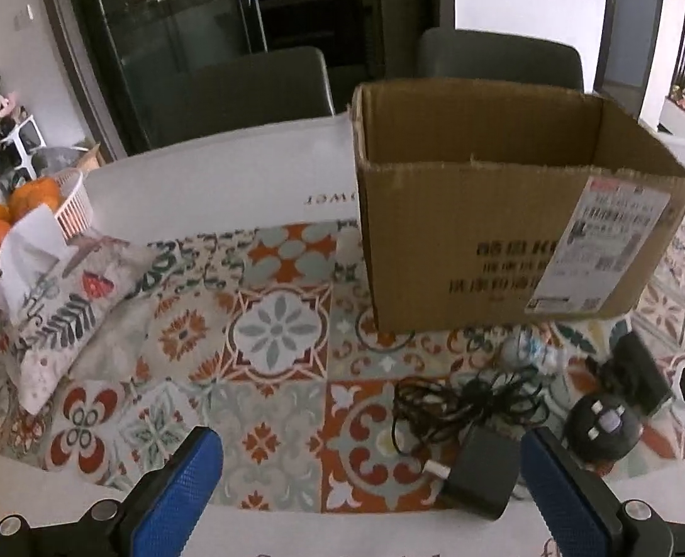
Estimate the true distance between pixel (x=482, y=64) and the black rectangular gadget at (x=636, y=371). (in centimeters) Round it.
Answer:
Close to 70 cm.
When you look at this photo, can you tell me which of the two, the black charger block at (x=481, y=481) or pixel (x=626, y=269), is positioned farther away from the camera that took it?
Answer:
That would be pixel (x=626, y=269).
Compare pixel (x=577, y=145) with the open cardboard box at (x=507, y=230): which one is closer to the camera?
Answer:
It's the open cardboard box at (x=507, y=230).
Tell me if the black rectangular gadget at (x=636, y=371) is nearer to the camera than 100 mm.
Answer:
no
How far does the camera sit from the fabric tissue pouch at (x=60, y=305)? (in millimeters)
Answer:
Maybe 314 mm.
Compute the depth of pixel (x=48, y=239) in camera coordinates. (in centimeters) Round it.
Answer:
I'd estimate 31 cm.
